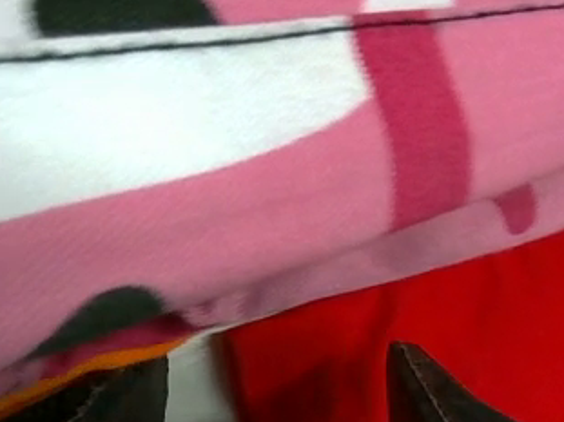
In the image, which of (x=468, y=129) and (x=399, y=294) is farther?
(x=399, y=294)

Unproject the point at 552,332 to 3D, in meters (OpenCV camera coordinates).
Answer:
(0.070, 0.032, 0.181)

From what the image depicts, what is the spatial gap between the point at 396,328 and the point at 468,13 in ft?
0.268

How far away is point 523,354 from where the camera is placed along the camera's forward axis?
17.7 cm

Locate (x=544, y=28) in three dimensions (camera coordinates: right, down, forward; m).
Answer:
(0.043, -0.030, 0.117)

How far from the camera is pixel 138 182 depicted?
2.93 inches

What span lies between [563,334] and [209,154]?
0.137 m

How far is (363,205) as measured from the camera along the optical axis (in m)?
0.091

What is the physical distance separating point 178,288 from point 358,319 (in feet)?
0.296

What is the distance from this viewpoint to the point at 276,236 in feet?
0.279

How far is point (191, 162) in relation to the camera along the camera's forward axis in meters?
0.077

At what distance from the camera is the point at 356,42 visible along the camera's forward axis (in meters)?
0.095

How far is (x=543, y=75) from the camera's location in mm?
113

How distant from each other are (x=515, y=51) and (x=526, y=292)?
87mm

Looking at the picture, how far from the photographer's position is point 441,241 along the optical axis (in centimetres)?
12.7

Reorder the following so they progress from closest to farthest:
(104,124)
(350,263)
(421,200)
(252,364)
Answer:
(104,124)
(421,200)
(350,263)
(252,364)

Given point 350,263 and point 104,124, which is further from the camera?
point 350,263

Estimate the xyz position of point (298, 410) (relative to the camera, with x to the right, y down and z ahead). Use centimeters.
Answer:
(0.4, 4.5, 15.7)

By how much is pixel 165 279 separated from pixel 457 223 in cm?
6.3

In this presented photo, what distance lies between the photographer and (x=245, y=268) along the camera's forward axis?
8.6cm

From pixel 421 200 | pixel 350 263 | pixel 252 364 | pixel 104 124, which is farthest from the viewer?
pixel 252 364

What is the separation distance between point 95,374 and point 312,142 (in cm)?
6.0

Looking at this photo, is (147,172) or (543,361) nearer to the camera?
(147,172)
